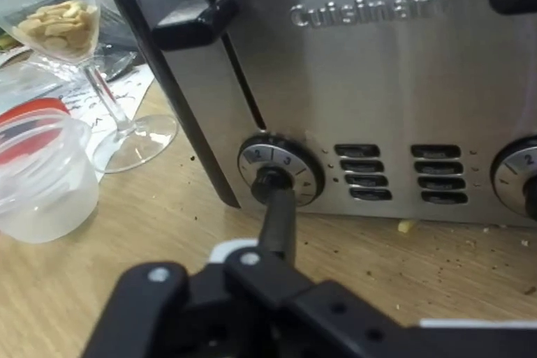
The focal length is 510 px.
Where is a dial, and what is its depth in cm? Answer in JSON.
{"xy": [276, 163], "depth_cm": 27.4}
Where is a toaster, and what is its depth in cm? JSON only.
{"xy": [437, 56], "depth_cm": 21.1}
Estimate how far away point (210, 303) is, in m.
0.110
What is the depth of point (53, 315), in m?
0.311
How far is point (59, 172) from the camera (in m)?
0.349
